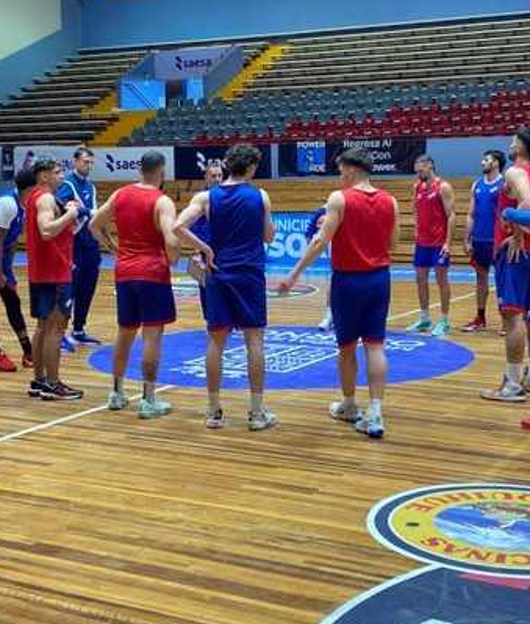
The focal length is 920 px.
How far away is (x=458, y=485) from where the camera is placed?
14.5 feet

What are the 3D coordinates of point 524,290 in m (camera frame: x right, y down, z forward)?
(1.72, -0.14, 6.02)

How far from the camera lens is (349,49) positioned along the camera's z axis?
77.7 feet

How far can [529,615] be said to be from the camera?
3.08 meters

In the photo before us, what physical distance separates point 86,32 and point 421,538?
27048mm

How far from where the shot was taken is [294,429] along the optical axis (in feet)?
18.1

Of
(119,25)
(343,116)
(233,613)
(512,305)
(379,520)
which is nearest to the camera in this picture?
(233,613)

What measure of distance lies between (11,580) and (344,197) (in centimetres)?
268

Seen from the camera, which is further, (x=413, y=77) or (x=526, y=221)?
(x=413, y=77)

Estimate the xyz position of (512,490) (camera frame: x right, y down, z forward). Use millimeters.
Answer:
(1170, 842, 4343)

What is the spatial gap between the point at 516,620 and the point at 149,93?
979 inches

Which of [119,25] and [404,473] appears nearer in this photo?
[404,473]

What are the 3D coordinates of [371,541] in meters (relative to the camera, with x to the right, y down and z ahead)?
(0.43, 0.92, 3.73)

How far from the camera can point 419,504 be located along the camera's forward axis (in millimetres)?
4146

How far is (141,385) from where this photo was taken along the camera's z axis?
6797mm

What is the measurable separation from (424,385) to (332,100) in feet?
48.6

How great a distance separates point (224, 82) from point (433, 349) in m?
18.3

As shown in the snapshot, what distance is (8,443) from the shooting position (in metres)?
5.36

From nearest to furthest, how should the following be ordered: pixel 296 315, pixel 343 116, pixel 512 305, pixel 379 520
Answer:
1. pixel 379 520
2. pixel 512 305
3. pixel 296 315
4. pixel 343 116

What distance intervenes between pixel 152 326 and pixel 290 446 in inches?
46.8

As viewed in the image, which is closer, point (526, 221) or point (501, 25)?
point (526, 221)

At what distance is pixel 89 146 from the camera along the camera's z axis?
22.1 metres

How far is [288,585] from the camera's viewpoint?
3362 millimetres
